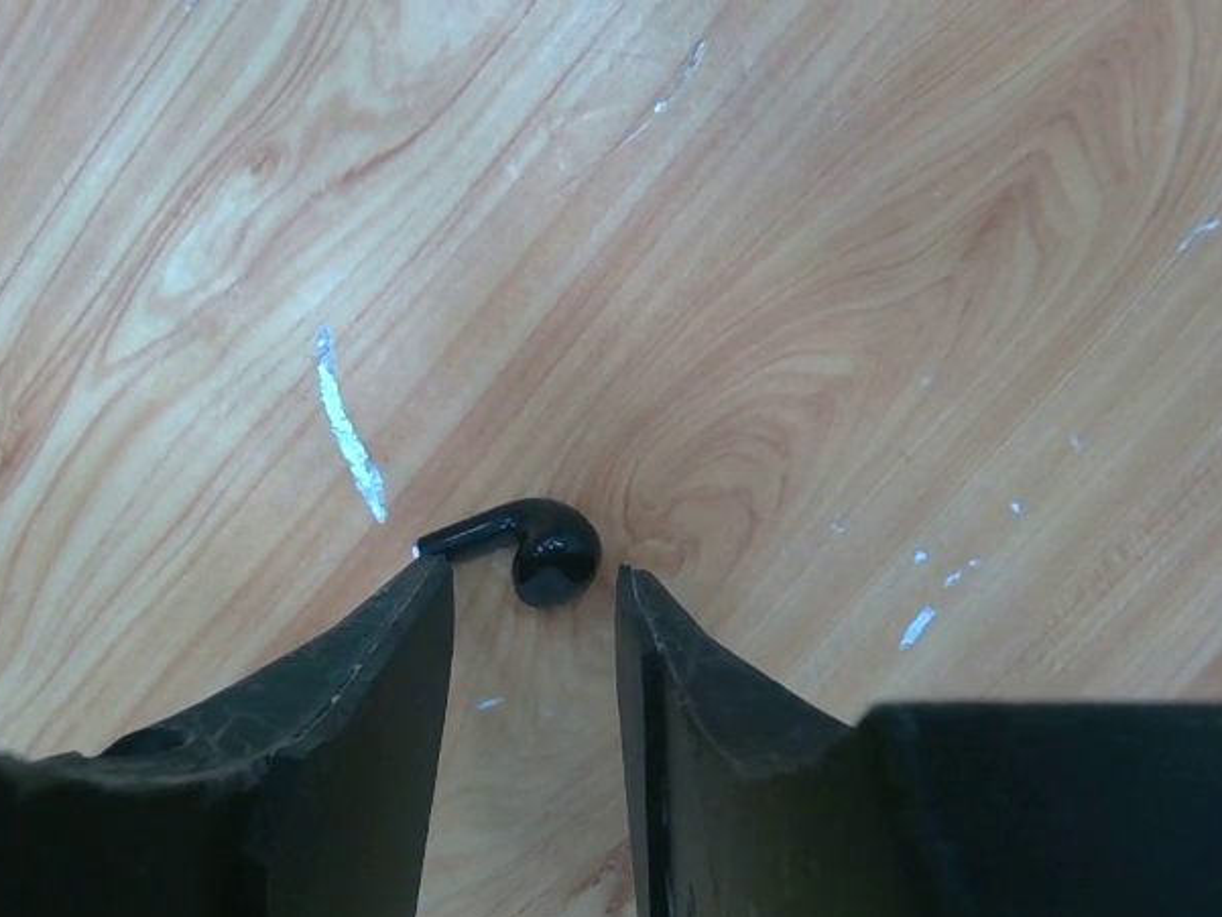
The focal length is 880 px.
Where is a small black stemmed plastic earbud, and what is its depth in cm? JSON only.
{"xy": [539, 527], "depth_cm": 14.9}
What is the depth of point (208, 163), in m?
0.139
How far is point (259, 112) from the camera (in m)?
0.137
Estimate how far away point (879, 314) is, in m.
0.144
